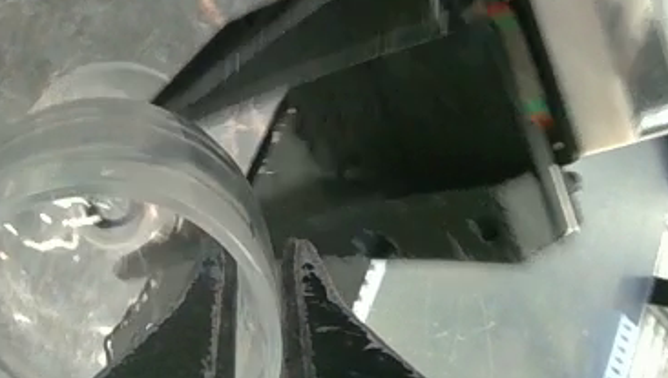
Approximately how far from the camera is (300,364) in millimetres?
87

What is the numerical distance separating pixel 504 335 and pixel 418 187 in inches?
18.16

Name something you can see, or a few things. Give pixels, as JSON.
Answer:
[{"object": "bowl", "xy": [42, 294]}]

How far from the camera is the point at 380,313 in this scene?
0.53m

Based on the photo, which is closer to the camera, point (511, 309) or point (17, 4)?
point (17, 4)

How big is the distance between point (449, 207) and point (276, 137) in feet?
0.88

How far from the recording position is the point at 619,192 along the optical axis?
0.77m

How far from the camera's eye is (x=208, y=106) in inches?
8.37

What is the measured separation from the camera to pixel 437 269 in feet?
1.88

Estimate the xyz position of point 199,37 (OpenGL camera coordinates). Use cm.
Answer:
(-7.2, 8.1, -41.5)

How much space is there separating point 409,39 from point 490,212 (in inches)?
1.82

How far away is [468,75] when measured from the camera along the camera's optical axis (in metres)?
0.19

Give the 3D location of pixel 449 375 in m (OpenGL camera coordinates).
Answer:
(0.083, -0.136, -0.592)

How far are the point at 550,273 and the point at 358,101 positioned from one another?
0.50m

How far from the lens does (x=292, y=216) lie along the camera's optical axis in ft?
0.74

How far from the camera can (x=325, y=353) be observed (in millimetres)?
89
